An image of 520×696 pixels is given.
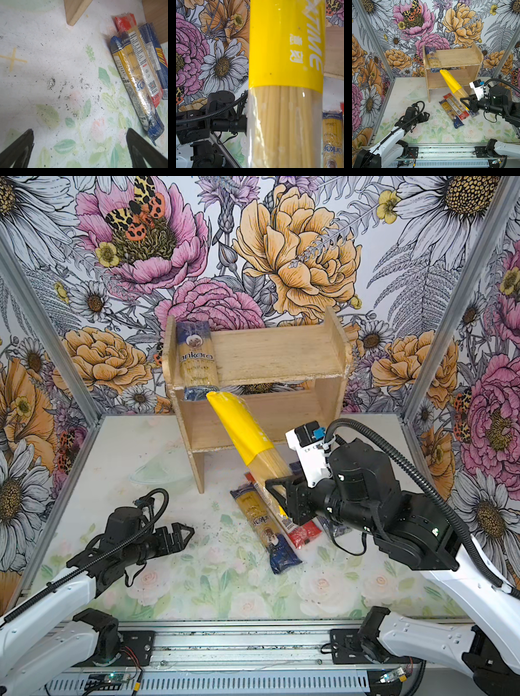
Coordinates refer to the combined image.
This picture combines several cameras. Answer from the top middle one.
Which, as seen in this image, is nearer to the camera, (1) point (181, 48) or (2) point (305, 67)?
(2) point (305, 67)

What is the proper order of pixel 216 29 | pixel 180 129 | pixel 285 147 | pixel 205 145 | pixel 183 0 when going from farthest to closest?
pixel 216 29
pixel 183 0
pixel 205 145
pixel 180 129
pixel 285 147

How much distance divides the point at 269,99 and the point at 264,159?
27 mm

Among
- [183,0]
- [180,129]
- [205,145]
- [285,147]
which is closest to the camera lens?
[285,147]

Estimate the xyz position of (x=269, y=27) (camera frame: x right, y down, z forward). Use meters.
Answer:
(0.007, -0.030, 0.079)

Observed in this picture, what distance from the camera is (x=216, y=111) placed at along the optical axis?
1.256ft

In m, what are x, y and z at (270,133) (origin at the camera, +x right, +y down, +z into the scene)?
(0.006, 0.023, 0.062)

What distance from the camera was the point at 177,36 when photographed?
25.26 inches

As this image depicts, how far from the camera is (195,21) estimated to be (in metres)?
0.663

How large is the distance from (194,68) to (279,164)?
2.419 ft

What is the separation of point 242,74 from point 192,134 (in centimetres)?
54.7

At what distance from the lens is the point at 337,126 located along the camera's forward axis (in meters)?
0.404

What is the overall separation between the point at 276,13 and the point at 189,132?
0.392 m

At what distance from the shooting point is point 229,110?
0.410 metres

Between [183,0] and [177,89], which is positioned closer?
[183,0]

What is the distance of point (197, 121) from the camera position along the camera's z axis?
0.391 meters

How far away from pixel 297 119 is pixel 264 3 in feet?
0.222

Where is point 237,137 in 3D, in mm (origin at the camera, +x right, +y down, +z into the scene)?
(-98, 232, 614)

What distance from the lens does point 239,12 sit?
0.761 m

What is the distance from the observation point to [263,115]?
0.066m

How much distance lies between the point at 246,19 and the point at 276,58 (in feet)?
2.613

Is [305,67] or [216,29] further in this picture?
[216,29]

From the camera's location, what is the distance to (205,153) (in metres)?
0.476
